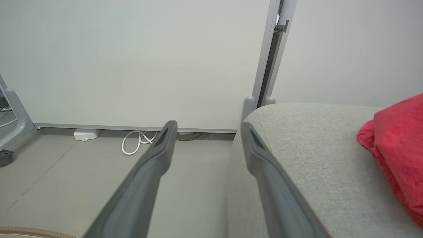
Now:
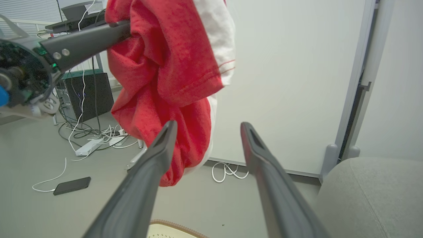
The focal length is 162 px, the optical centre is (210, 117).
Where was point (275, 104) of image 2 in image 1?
[185, 49]
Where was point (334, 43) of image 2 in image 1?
out of view
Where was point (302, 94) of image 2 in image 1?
[216, 34]
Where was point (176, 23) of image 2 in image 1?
out of view
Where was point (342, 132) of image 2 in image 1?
[259, 82]
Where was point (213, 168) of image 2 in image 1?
[125, 138]
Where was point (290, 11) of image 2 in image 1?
out of view
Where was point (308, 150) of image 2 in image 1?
[226, 105]
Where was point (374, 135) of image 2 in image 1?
[289, 84]
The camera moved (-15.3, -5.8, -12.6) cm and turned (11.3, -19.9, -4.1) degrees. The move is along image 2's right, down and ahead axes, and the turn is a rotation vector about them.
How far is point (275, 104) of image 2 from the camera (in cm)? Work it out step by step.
Same point in image 1: (185, 49)
Lens distortion: small
With the camera's turn undone = (185, 49) rotated by (-11.3, 19.9, 4.1) degrees = (245, 84)
Shift in x = 245 - 275 = -30 px
Pixels from centre = 245 - 210 = 35 px
Depth = (focal length * move right - pixels from centre * move ahead) / shift = (162 * (-15.3) - 35 * (-12.6)) / (-30) = (-2478.6 - (-441)) / (-30) = -2037.6 / (-30) = 67.9 cm
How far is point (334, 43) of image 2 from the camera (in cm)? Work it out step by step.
Same point in image 1: out of view, so can't triangulate
Depth ≈ 54.2 cm
